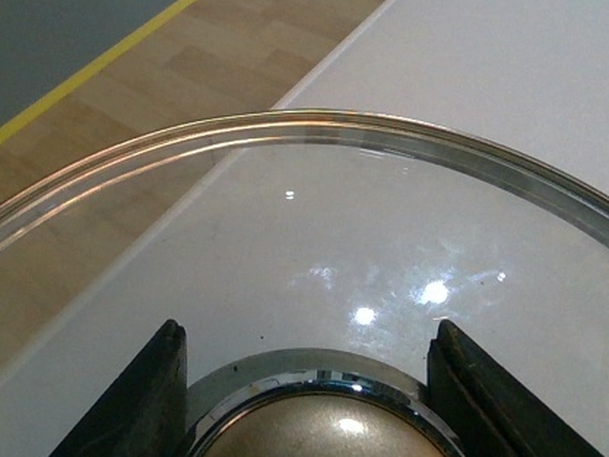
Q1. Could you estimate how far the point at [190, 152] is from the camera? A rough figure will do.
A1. Somewhere near 7 inches.

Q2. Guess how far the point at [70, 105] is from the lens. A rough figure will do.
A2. The depth is 65 inches.

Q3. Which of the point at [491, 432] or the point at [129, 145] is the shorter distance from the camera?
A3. Pretty sure it's the point at [491, 432].

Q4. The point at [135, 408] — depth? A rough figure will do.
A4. Looks like 3 inches.

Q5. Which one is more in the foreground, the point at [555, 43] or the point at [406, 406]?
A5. The point at [406, 406] is nearer.

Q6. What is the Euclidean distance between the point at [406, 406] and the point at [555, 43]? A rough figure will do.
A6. It comes to 18 inches.

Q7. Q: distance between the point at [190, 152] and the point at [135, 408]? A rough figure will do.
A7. The distance is about 4 inches.

